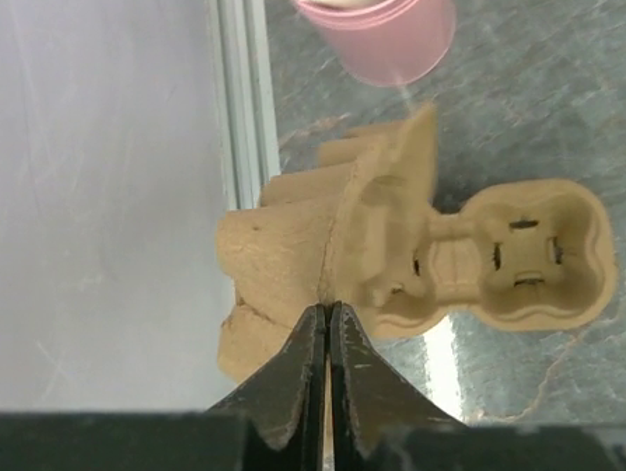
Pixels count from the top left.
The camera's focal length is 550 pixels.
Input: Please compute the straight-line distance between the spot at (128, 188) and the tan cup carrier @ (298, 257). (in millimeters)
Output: 290 millimeters.
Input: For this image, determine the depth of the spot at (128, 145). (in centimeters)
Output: 41.8 centimeters.
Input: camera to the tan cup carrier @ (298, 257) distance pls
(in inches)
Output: 6.2 inches.
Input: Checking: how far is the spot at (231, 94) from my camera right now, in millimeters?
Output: 541 millimeters.
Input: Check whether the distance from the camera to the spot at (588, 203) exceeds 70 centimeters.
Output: No.
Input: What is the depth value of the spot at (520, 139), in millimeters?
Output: 439 millimeters.
